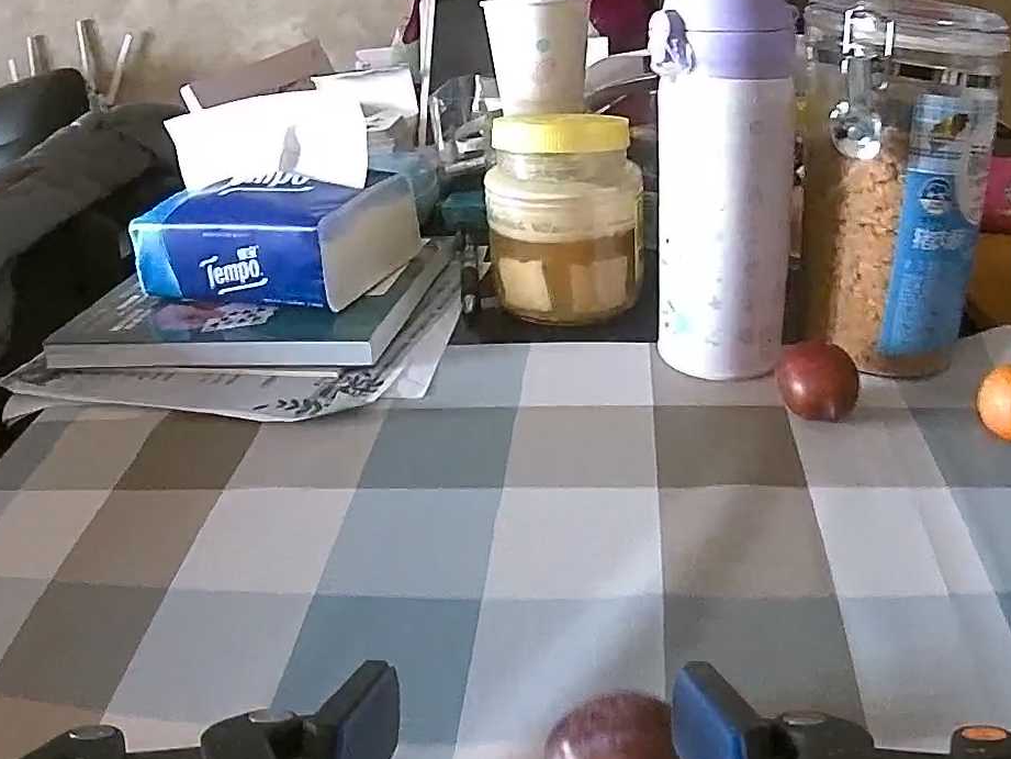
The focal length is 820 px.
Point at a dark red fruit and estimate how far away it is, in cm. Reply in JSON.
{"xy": [816, 378], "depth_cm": 34.8}
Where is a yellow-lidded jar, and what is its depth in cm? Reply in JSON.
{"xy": [563, 216], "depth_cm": 41.1}
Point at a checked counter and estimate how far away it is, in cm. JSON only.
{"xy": [639, 531], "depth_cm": 31.3}
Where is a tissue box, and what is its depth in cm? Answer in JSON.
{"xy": [272, 241], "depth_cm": 42.4}
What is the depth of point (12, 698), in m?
0.255
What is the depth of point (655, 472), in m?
0.342
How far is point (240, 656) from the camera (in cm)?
27.2
